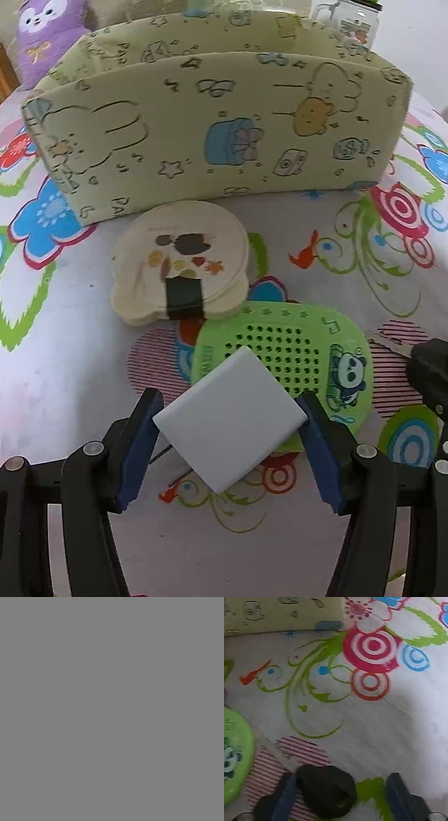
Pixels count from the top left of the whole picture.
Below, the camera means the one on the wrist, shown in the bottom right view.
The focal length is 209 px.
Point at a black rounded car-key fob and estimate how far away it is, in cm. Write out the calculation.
Position in the image: (327, 791)
Edge pixels: (302, 794), (355, 785)
Apparent size = √((355 − 302)² + (794 − 785)²) = 54 px
Actual size ≈ 3.2 cm
Depth = focal length × actual size ÷ apparent size = 209 × 3.2 ÷ 54 = 12.4 cm
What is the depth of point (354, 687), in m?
0.148
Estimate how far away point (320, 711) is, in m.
0.141
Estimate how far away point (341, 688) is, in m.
0.148
